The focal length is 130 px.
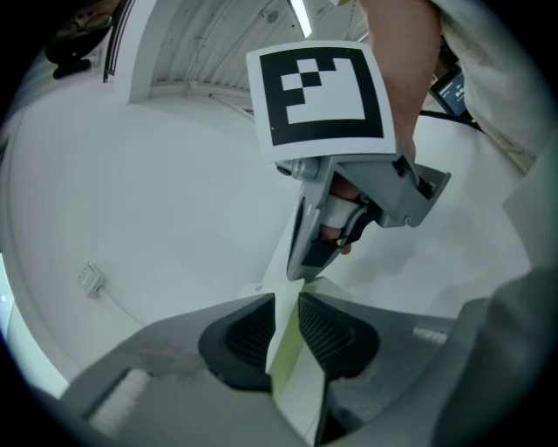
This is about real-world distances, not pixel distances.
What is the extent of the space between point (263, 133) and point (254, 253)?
1.752 ft

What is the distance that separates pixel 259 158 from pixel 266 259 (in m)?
0.819

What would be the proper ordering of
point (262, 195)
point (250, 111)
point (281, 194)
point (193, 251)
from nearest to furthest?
point (193, 251) < point (262, 195) < point (281, 194) < point (250, 111)

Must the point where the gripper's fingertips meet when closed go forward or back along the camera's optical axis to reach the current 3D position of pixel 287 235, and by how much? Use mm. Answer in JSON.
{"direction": "forward", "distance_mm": 394}

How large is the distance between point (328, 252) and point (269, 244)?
534mm

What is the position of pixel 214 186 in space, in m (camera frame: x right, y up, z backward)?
(-0.347, 0.209, -0.613)

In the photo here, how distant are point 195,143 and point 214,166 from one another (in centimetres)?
24.0

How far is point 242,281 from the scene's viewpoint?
0.469m

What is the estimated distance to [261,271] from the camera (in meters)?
0.534

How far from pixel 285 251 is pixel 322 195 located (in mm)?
364

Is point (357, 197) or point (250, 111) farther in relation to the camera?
point (250, 111)

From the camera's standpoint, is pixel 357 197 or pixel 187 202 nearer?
pixel 357 197

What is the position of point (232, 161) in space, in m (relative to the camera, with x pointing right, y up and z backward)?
(-0.331, 0.429, -0.780)

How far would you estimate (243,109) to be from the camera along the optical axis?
1855mm

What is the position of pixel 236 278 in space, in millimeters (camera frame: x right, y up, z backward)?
(-174, -196, -463)

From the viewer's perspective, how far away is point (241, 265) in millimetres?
502

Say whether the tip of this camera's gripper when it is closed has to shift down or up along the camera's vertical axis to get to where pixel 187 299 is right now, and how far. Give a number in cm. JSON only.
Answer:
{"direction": "down", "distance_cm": 17.8}

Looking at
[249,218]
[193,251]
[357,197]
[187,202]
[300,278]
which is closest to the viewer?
[357,197]

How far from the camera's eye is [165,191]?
0.445m

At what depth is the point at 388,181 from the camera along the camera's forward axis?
71 millimetres

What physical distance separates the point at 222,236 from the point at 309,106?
1.774 feet

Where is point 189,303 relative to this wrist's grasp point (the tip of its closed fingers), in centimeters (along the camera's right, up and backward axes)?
(-30.7, -19.2, -22.5)

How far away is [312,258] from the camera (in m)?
0.114

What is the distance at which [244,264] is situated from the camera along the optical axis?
509 mm

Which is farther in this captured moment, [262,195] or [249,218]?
[262,195]

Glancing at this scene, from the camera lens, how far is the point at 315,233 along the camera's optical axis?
10.0 cm

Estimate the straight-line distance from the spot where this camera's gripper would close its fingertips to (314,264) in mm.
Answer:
29
